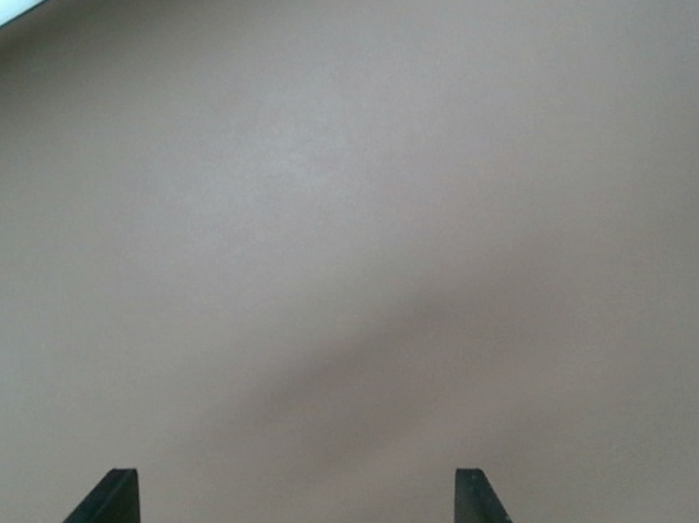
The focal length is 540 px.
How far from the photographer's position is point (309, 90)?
536 millimetres

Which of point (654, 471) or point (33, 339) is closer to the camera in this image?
point (33, 339)

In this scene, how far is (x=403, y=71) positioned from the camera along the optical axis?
0.538 meters

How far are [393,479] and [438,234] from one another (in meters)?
0.267

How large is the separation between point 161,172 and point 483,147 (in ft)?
1.070

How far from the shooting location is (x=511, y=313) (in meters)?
0.564

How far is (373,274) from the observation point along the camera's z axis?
555 millimetres

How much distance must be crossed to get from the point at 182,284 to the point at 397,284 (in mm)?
222

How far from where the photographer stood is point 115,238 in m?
0.540

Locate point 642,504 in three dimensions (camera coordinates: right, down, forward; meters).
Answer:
(0.322, 0.267, 0.588)

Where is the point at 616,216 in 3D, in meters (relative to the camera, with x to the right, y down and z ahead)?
(0.275, -0.046, 0.560)

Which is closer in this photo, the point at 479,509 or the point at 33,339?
the point at 479,509

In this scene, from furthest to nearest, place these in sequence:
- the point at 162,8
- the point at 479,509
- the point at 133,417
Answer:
the point at 133,417
the point at 162,8
the point at 479,509

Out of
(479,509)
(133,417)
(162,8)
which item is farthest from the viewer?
(133,417)

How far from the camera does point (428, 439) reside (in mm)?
572

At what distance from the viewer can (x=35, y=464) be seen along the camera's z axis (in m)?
0.556

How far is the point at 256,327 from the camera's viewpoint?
1.817 feet

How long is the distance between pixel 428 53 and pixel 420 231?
177 millimetres

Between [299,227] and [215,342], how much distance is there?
0.149m

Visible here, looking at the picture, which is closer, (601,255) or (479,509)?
(479,509)

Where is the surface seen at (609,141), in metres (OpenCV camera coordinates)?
(0.264, -0.121, 0.553)

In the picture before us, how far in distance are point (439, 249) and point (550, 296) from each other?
0.127 m

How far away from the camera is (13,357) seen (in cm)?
54.6
